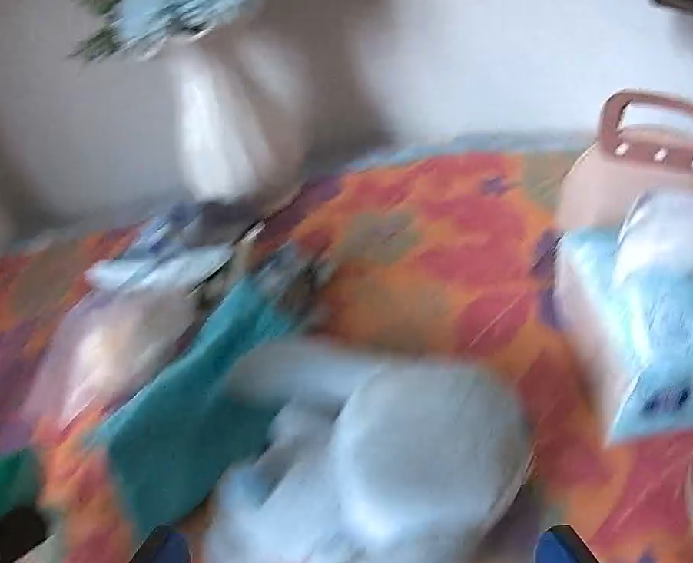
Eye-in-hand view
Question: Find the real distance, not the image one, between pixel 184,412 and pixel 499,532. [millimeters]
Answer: 156 mm

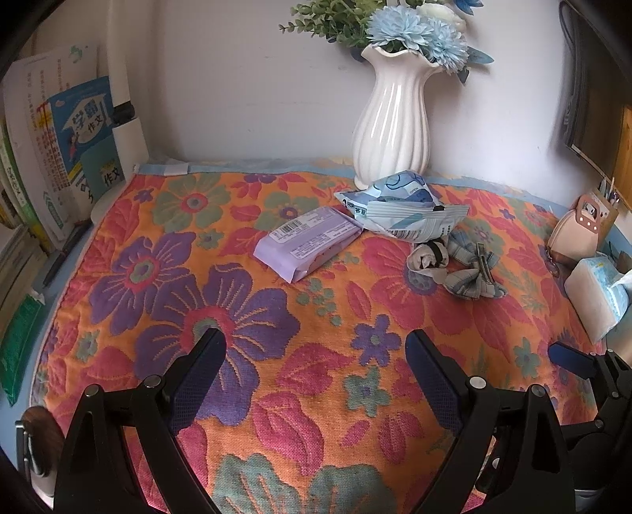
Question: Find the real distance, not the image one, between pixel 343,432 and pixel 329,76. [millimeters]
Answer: 383 mm

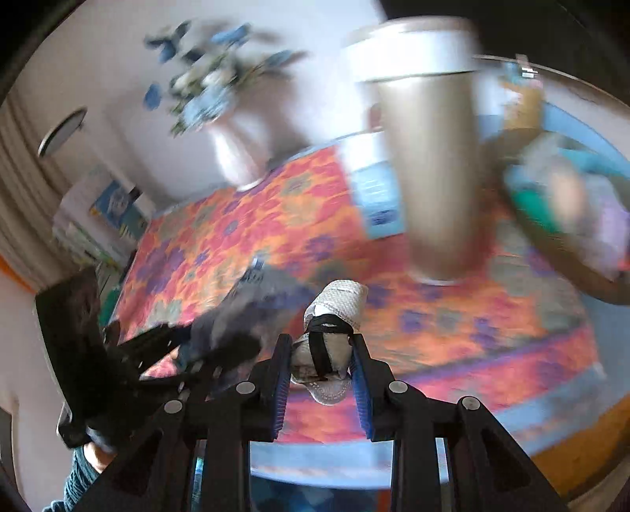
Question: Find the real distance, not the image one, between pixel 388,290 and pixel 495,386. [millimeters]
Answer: 130 mm

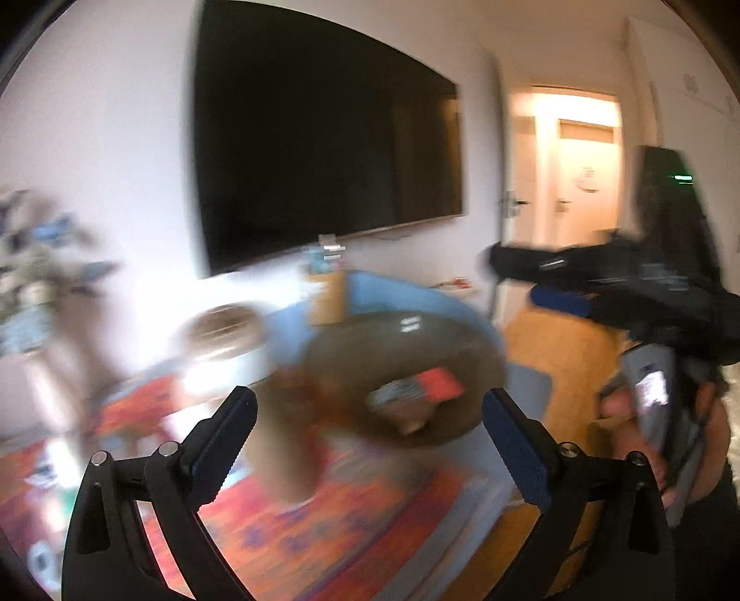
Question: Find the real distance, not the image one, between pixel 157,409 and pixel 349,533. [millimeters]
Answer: 351 mm

